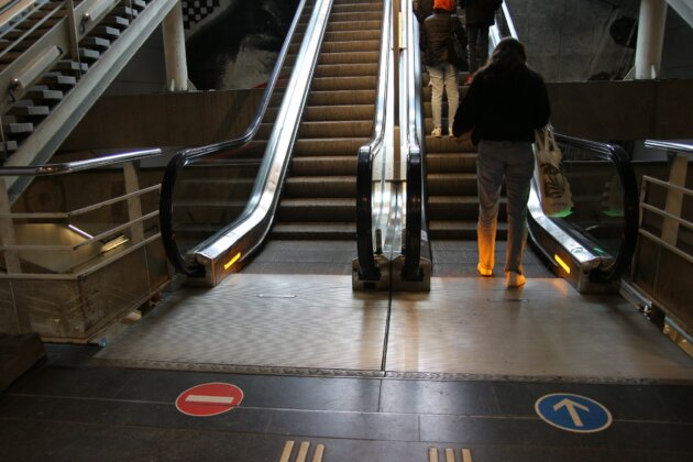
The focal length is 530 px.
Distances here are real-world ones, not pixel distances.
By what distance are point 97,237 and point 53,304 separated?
16.0 inches

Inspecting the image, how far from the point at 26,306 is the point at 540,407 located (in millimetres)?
2577

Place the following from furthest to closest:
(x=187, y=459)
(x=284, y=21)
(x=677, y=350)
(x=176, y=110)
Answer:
(x=284, y=21)
(x=176, y=110)
(x=677, y=350)
(x=187, y=459)

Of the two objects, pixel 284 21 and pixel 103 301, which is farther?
pixel 284 21

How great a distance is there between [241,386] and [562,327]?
5.96ft

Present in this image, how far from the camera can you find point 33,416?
229cm

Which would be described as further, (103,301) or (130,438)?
(103,301)

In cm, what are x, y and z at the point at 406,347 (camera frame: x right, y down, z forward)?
(32, 62, 284)

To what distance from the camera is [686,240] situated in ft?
9.87

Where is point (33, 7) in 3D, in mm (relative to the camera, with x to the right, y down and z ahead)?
(-4267, -3052, 7289)

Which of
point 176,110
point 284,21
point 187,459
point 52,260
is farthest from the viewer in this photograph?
point 284,21

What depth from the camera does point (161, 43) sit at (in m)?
12.3

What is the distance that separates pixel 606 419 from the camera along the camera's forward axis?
2178 mm

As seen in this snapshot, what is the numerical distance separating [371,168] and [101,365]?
6.56 ft

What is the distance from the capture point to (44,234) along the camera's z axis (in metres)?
5.25

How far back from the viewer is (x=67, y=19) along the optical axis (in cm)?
595

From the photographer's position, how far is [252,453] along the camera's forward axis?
2020mm

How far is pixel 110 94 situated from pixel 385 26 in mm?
6495

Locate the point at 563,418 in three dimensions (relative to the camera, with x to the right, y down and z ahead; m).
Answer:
(0.89, 0.77, 2.19)

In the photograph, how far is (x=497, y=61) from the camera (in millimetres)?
3270

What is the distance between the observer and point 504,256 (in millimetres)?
4457

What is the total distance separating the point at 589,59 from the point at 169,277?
9869 millimetres
